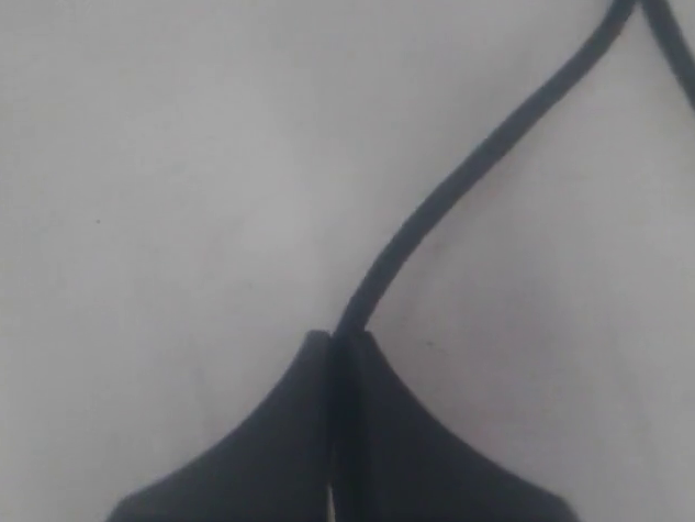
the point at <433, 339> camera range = 7.3 inches
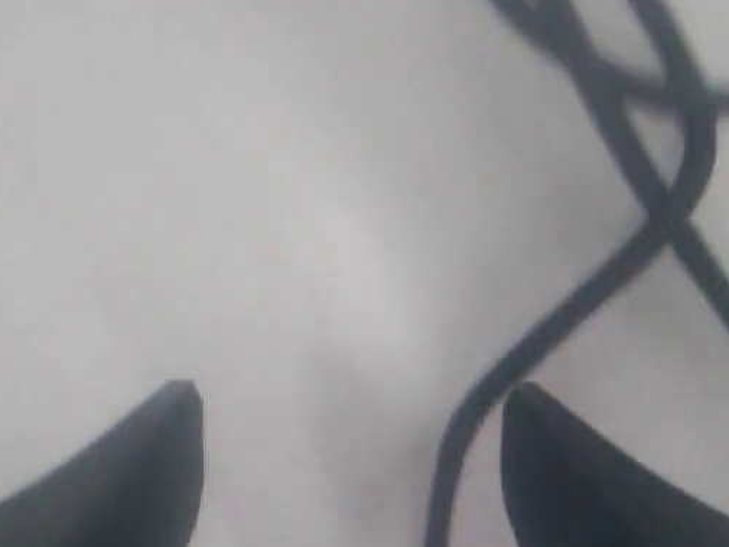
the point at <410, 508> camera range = 7.5 inches
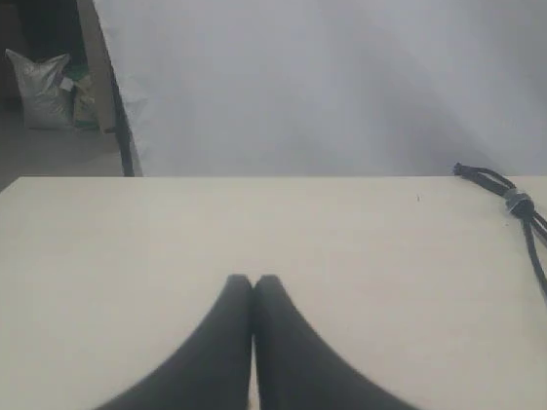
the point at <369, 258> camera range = 21.0 inches
